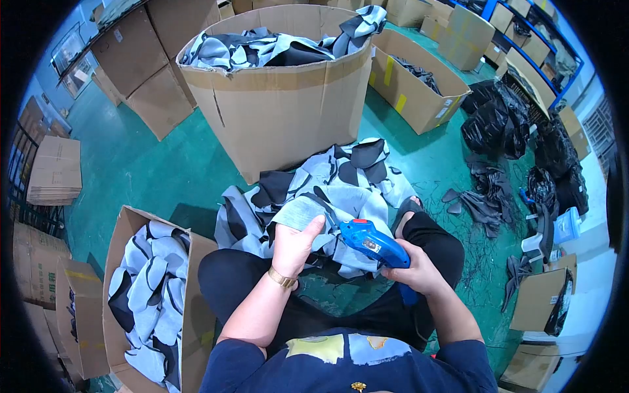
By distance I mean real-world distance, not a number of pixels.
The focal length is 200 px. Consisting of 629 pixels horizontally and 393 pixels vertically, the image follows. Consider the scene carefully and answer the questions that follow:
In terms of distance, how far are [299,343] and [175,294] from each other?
519mm

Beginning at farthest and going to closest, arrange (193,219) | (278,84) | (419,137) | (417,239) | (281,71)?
1. (419,137)
2. (193,219)
3. (417,239)
4. (278,84)
5. (281,71)

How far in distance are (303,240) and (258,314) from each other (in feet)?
0.496

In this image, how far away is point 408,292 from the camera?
0.303 m

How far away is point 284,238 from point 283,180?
0.501 meters

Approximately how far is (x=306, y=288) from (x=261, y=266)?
0.415 metres

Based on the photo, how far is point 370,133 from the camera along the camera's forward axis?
0.991 meters

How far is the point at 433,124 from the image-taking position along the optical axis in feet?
3.109

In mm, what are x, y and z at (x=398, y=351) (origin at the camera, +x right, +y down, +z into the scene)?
(125, 227, 211)

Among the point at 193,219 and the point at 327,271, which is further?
the point at 193,219

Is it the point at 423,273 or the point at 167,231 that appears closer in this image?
the point at 423,273

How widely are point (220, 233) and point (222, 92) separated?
0.515 metres

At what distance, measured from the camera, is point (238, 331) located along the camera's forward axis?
27.8 centimetres

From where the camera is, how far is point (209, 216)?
0.869 m

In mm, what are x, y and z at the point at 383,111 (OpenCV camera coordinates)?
(406, -500, 1062)

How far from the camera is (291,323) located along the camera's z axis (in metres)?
0.389

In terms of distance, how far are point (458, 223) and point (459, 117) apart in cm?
80.6

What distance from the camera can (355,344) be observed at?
0.254 metres

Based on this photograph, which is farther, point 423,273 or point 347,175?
point 347,175

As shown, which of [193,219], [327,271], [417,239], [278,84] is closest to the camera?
[278,84]

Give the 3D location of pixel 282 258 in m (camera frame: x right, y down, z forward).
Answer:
(-0.050, 0.099, 0.307)

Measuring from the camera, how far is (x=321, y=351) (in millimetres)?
231

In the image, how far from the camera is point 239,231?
74.7 cm
